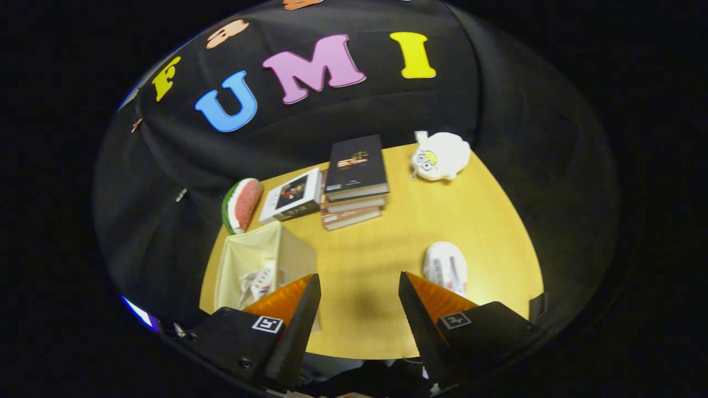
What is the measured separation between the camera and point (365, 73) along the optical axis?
1.779 ft

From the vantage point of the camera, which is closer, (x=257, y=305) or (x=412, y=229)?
(x=257, y=305)

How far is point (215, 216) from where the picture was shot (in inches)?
41.00

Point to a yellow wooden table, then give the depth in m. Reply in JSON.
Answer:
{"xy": [387, 243], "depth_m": 0.446}

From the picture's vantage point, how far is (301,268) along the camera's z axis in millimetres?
374

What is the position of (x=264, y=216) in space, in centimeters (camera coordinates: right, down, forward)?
(-35.4, 4.4, 61.0)

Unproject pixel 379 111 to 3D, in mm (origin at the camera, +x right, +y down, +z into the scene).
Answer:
(87, -476, 697)

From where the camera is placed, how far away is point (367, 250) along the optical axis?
0.450 meters

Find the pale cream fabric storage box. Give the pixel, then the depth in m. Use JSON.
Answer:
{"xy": [249, 251], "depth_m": 0.432}

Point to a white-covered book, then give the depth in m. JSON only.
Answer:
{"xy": [291, 195], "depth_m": 0.590}

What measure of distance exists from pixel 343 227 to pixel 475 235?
1.185ft

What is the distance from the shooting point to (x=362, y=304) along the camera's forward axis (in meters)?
0.358

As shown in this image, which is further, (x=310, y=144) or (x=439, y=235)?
(x=310, y=144)

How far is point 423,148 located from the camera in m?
0.503

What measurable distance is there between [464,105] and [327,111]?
0.674 meters

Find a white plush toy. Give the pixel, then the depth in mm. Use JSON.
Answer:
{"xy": [440, 156], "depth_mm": 467}

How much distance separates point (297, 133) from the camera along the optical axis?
745 millimetres

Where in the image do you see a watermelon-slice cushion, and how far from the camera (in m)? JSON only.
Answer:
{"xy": [241, 204], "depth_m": 0.628}

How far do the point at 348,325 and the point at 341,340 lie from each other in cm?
5.0

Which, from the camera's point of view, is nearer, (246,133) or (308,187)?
(308,187)

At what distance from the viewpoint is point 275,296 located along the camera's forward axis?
0.102 meters

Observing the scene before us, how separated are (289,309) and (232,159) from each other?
1008 mm
